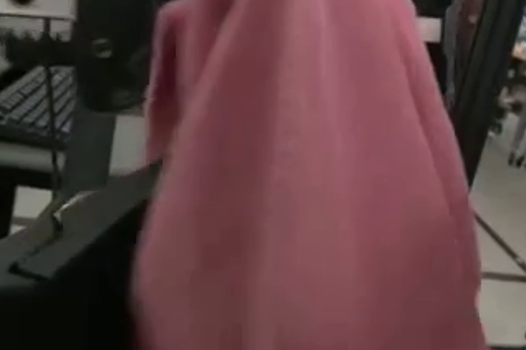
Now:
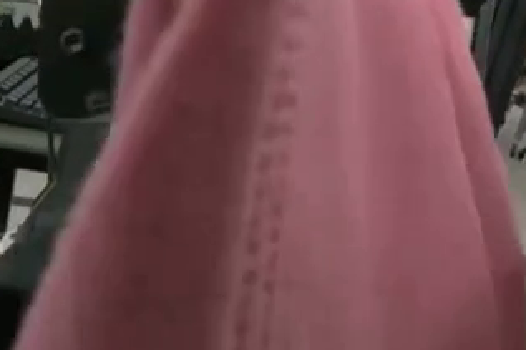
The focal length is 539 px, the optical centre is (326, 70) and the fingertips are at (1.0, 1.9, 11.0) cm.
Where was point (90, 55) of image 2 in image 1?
[115, 60]
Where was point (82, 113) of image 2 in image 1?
[109, 108]
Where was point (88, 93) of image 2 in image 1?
[114, 92]
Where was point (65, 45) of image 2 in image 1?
[97, 52]
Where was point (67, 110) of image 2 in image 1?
[98, 105]
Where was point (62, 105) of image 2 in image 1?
[95, 101]
